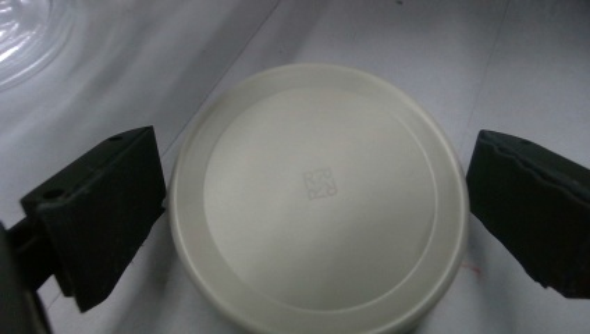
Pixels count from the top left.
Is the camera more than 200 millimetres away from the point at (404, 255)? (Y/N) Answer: N
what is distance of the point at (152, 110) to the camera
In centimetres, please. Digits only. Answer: 11.1
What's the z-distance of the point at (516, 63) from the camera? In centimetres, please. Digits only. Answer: 12.7
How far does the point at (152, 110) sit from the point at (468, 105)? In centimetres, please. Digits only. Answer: 12.1
